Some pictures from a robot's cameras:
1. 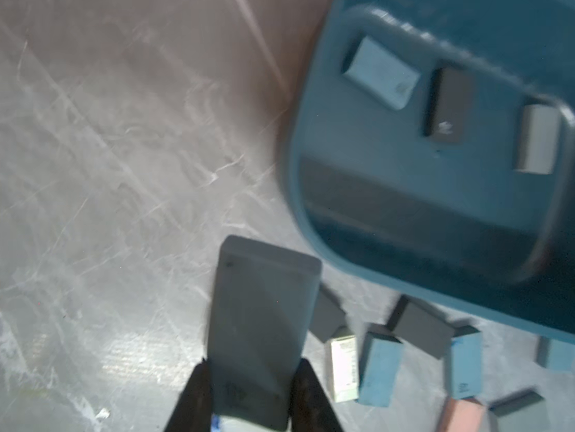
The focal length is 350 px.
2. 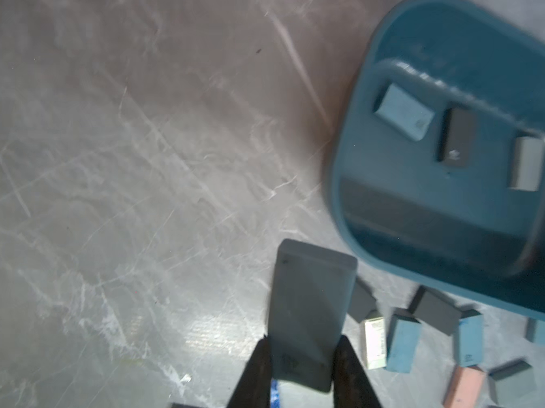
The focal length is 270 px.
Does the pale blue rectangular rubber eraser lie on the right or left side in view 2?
right
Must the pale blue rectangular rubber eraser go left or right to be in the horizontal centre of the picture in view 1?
left
